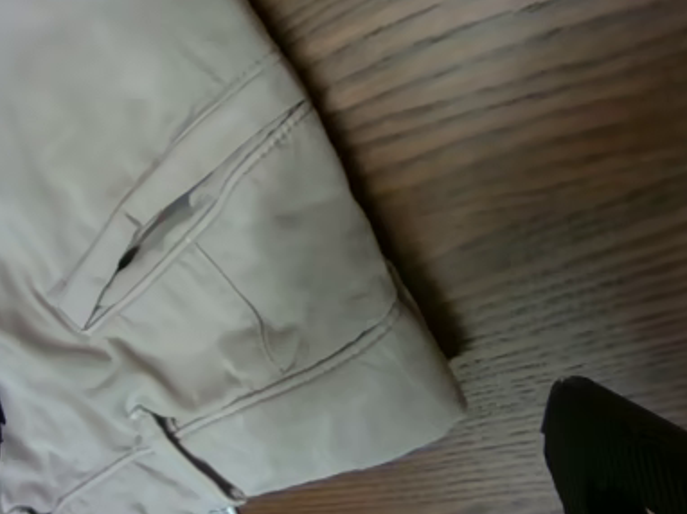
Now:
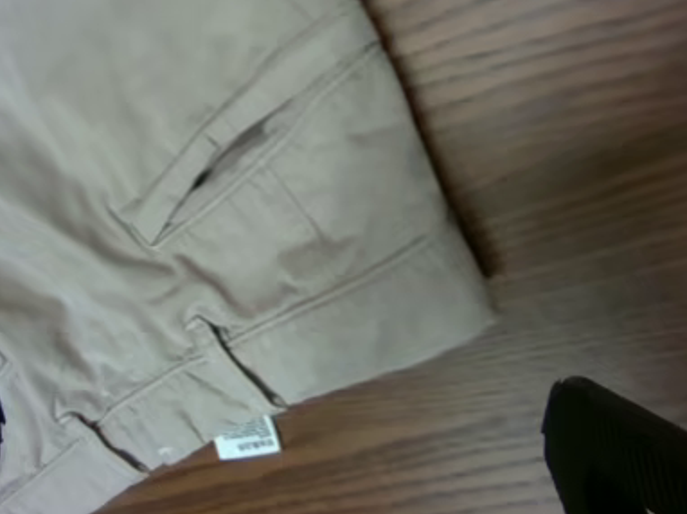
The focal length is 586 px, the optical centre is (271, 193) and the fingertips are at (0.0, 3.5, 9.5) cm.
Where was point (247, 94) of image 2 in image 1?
[163, 168]
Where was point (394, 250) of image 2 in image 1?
[341, 344]
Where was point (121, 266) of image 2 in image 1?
[51, 356]
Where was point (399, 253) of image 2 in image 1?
[346, 347]
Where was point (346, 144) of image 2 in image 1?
[275, 224]
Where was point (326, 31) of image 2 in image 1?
[241, 96]
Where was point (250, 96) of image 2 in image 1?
[166, 170]
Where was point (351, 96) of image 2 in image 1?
[276, 168]
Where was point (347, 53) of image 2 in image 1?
[268, 119]
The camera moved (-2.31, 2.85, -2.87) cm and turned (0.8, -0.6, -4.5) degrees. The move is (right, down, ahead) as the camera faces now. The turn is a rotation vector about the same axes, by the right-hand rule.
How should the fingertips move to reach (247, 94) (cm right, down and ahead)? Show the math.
Same point in image 1: (163, 168)
Lens distortion: small
Corrected for the turn = (163, 168) rotated by (-0.8, 0.6, 4.5) degrees = (171, 168)
Parallax in x = 171 − 247 = -76 px
Pixels from centre = 171 − 271 = -100 px
Depth = (focal length × move right − pixels from centre × move ahead) / parallax = (586 × (-2.31) − (-100) × (-2.87)) / (-76) = (-1353.66 − 287) / (-76) = -1640.66 / (-76) = 21.6 cm
Right of the camera = (x − centre x) × depth / focal length = (247 − 271) × 21.6 / 586 = -0.9 cm
Down from the camera = (y − centre y) × depth / focal length = (94 − 193) × 21.6 / 586 = -3.6 cm
Offset = (right, down, depth) − fingertips = (-0.9, -3.6, 21.6) − (0.0, 3.5, 9.5) = (-0.9, -7.1, 12.1) cm
Would closing now pinch that exact spot? no
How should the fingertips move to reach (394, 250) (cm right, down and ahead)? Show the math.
Same point in image 1: (341, 344)
Lens distortion: small
Corrected for the turn = (341, 344) rotated by (-0.8, 0.6, 4.5) degrees = (335, 358)
Parallax in y = 358 − 250 = 108 px
Pixels from centre = 358 − 193 = 165 px
Depth = (focal length × move down − pixels from centre × move ahead) / parallax = (586 × 2.85 − 165 × (-2.87)) / 108 = (1670.1 − (-473.55)) / 108 = 2143.65 / 108 = 19.8 cm
Right of the camera = (x − centre x) × depth / focal length = (394 − 271) × 19.8 / 586 = 4.2 cm
Down from the camera = (y − centre y) × depth / focal length = (250 − 193) × 19.8 / 586 = 1.9 cm
Offset = (right, down, depth) − fingertips = (4.2, 1.9, 19.8) − (0.0, 3.5, 9.5) = (4.2, -1.6, 10.3) cm
Would closing now pinch that exact spot? no
